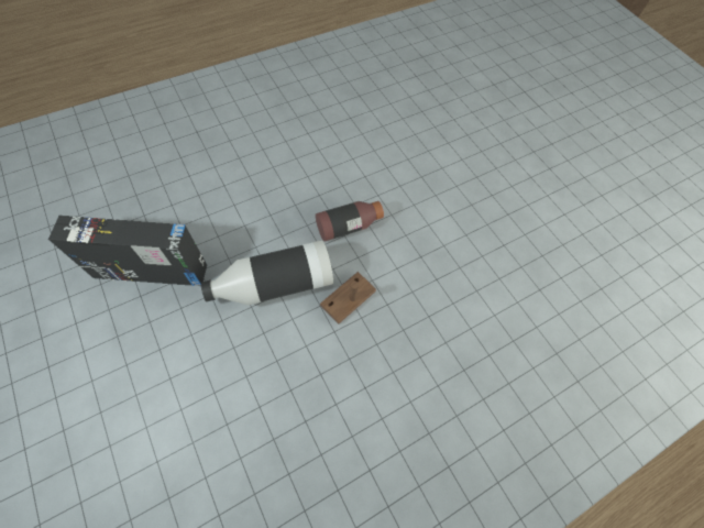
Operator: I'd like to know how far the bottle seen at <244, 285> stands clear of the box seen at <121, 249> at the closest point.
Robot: 0.014 meters
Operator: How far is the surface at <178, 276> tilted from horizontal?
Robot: 90 degrees
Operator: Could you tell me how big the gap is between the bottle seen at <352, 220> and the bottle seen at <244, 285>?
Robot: 0.015 meters
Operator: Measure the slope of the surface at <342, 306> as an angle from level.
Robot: 0 degrees
